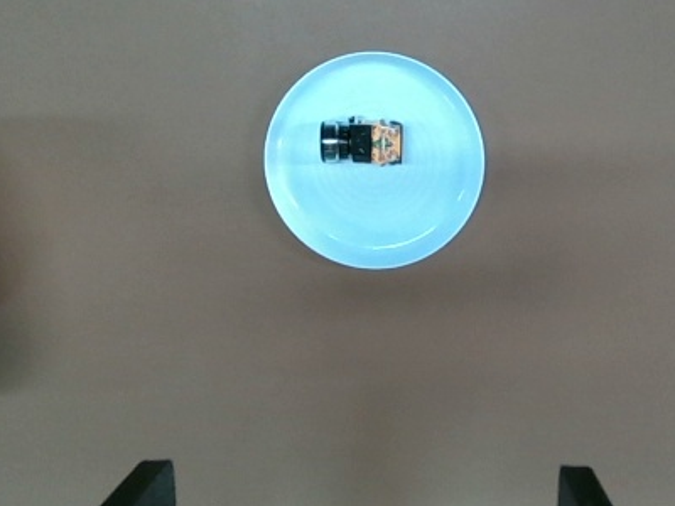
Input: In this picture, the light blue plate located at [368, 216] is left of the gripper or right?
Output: left
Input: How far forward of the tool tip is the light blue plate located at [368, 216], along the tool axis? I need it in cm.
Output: 42.3 cm
